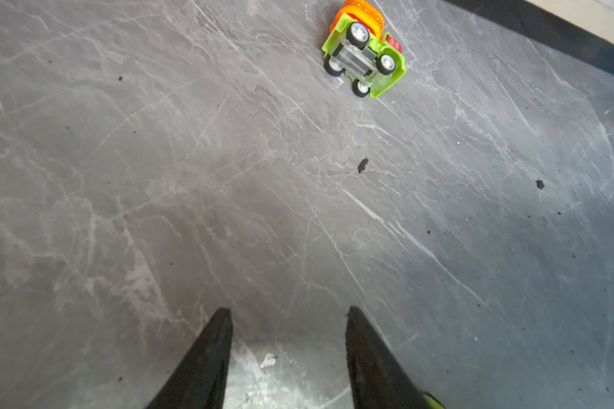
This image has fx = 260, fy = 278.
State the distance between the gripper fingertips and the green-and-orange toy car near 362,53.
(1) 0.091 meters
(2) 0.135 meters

2

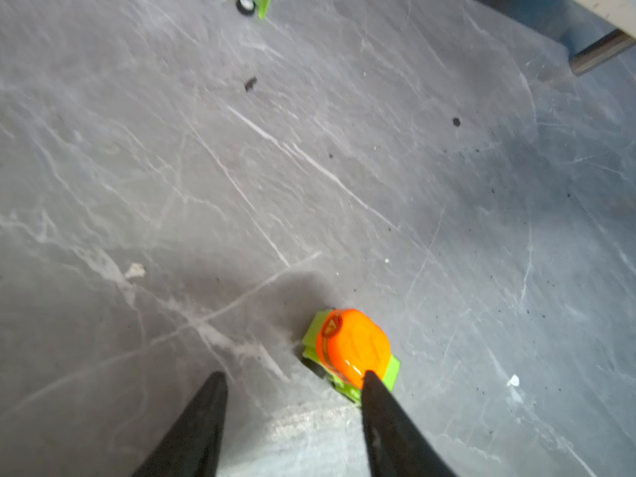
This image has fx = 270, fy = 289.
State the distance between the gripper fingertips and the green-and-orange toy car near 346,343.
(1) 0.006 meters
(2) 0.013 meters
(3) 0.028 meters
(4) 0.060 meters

3

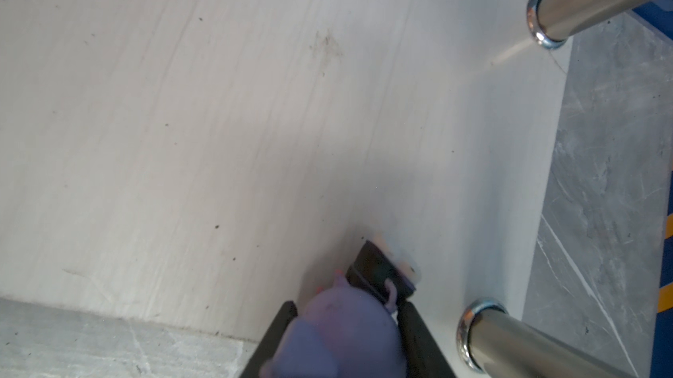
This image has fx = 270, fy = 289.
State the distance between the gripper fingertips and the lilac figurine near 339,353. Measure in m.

0.026 meters

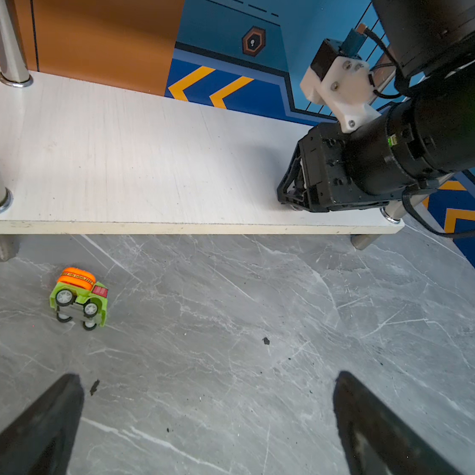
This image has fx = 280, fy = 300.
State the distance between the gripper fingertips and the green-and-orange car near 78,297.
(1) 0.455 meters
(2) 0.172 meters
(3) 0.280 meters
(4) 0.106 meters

2

